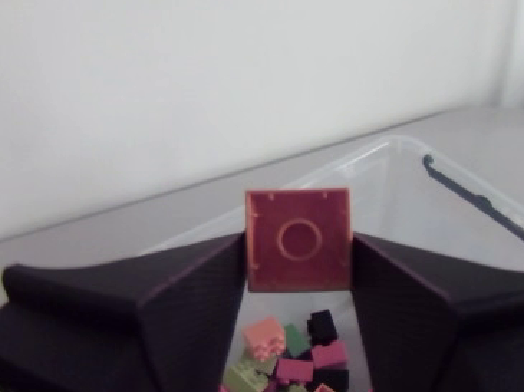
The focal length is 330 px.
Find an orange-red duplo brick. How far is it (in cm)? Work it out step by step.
Location: (299, 237)
Endpoints: (297, 190), (299, 291)
Size in pixels = sqrt((299 - 297)^2 + (291 - 190)^2) = 101 px
Real size: about 3.2 cm
Depth = focal length * real size / size in pixels = 330 * 3.2 / 101 = 10.5 cm
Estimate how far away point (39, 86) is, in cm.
32.3
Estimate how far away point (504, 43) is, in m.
0.655
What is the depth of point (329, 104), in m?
0.538
